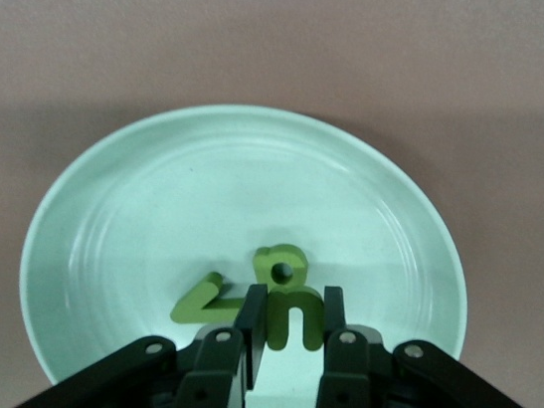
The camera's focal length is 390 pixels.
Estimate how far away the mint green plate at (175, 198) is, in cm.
16.1
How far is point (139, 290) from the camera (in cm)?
19.1
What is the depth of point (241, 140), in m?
0.16
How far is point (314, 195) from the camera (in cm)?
17.5
